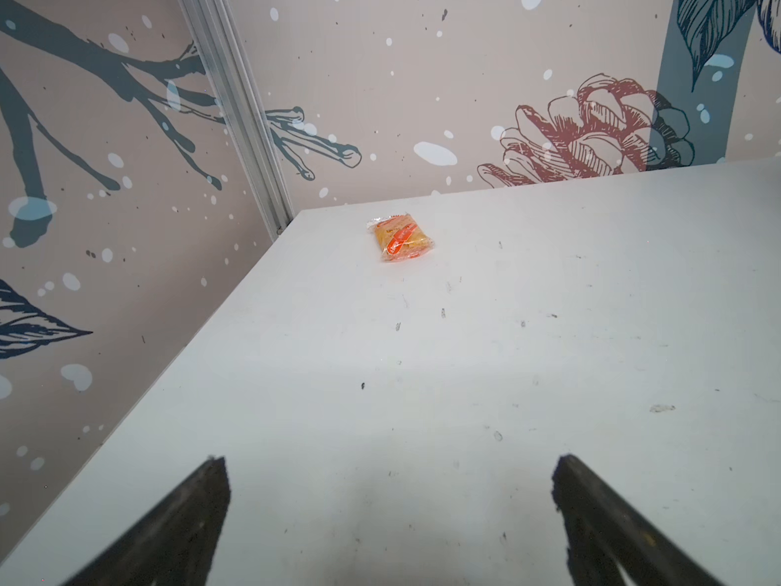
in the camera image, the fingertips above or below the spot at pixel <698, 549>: Above.
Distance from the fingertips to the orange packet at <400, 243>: 28 cm.
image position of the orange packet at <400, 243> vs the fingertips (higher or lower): Higher.
